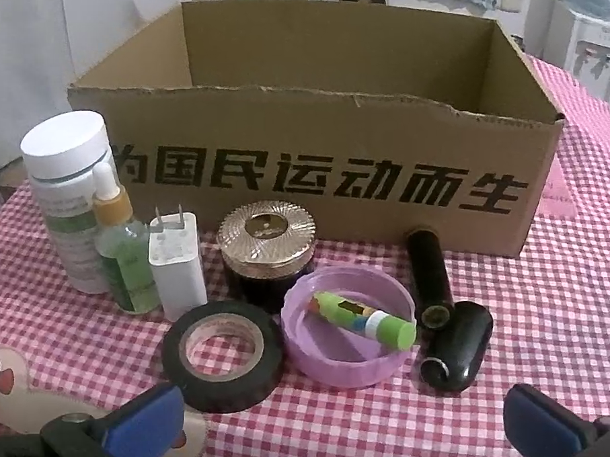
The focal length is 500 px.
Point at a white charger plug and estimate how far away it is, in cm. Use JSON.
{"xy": [177, 263], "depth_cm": 26.5}
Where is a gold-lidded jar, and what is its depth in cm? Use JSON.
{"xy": [268, 249], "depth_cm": 28.0}
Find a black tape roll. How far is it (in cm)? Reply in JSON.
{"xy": [223, 388], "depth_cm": 24.9}
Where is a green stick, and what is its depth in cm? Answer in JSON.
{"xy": [364, 317], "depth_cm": 26.4}
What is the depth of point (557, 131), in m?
0.275
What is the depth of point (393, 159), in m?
0.301
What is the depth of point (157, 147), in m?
0.305
